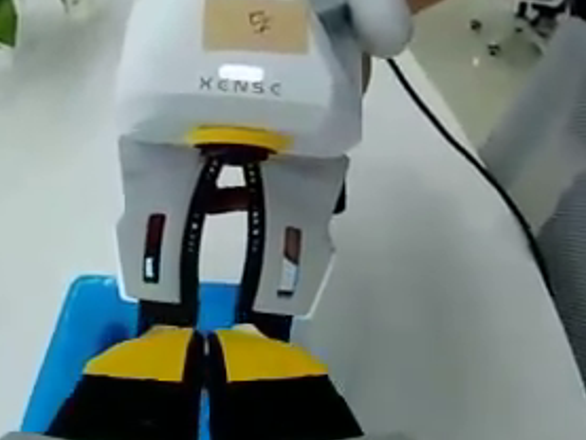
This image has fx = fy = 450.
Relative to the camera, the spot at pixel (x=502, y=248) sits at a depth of 335 millimetres.
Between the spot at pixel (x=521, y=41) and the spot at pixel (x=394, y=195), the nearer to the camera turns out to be the spot at pixel (x=394, y=195).
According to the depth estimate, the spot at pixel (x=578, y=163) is 347 millimetres from the camera.
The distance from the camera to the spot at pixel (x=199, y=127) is 109 millimetres.
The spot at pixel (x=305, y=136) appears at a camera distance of 114 millimetres.
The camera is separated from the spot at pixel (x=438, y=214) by 360 millimetres.
